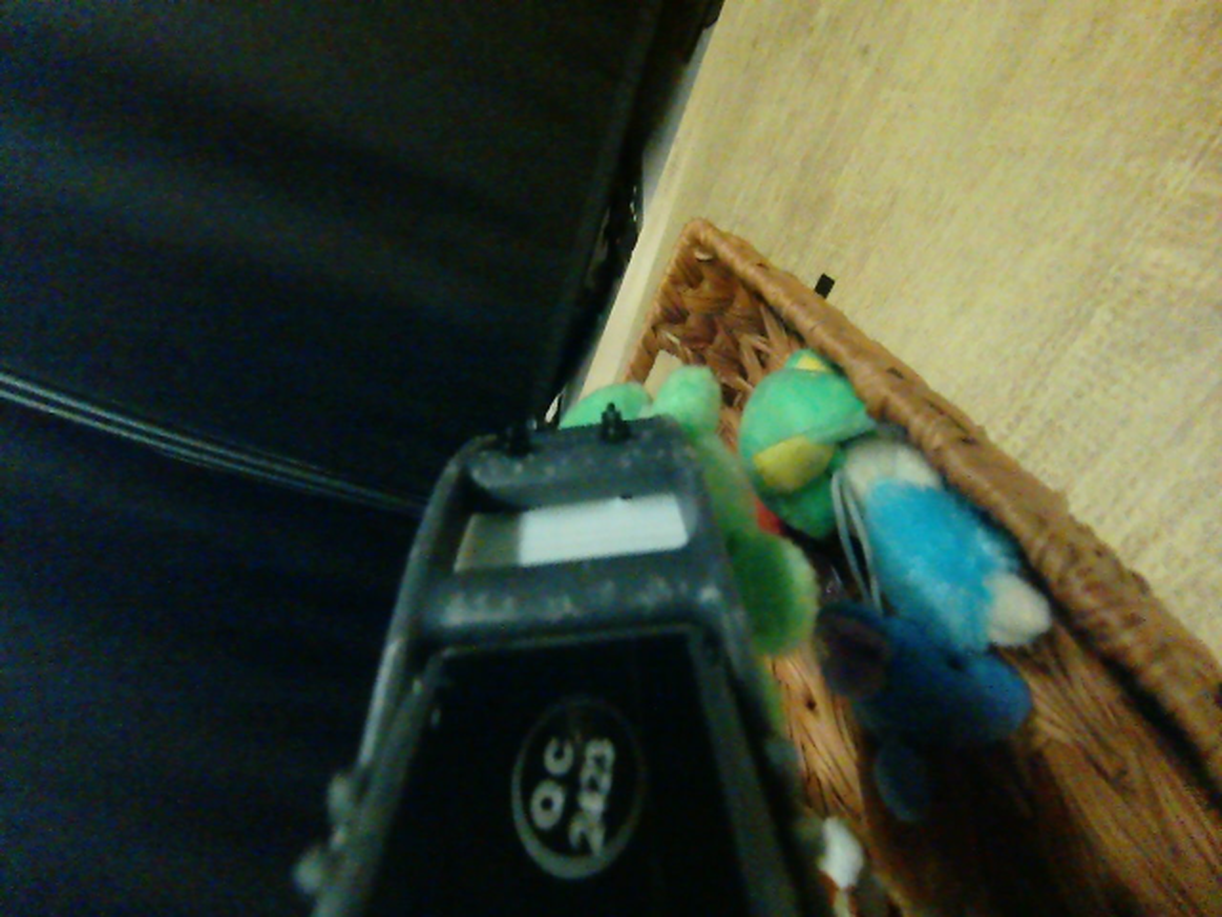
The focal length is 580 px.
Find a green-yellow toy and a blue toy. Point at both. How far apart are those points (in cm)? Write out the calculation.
Green-yellow toy: at (804, 409), depth ≈ 18.8 cm
Blue toy: at (923, 696), depth ≈ 15.6 cm
Gap in the image plane ≈ 8.2 cm
Depth gap = 18.8 - 15.6 = 3.2 cm
Straight-line distance = √(gap in the image plane² + depth gap²) = √(8.2² + 3.2²) = 8.8 cm
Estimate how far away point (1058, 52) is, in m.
0.192
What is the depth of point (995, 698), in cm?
14.8
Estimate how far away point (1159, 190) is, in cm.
15.1
